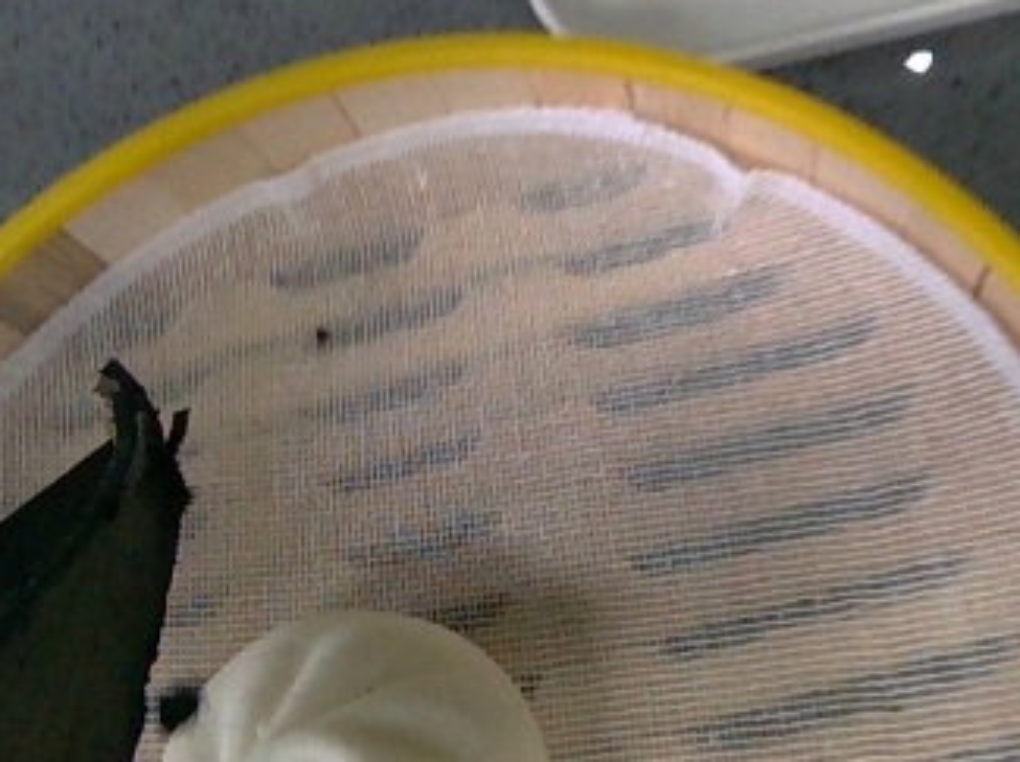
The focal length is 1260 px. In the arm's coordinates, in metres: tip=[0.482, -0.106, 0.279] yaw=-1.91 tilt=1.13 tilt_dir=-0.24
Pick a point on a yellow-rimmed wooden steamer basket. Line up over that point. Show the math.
Yellow-rimmed wooden steamer basket: at (588, 355)
Spot straight below the gripper: (747, 740)
Gap right in the picture ~ -0.024 m
Gap up in the picture ~ 0.064 m
Picture right, in the arm's axes = (cos(yaw), sin(yaw)) = (cos(-1.91), sin(-1.91)) = (-0.333, -0.943)
Picture up, in the arm's axes = (-sin(yaw), cos(yaw)) = (0.943, -0.333)
Move = gap right * picture right + gap up * picture up = -0.024 * (-0.333, -0.943) + 0.064 * (0.943, -0.333) = (0.068, 0.001) m
Goal = tip + move = (0.482, -0.106) + (0.068, 0.001) = (0.550, -0.105) m
Length of the move = sqrt(0.068**2 + 0.001**2) = 0.068 m
Lined up before the move (within 0.02 m)? 0.068 >= 0.02, so no
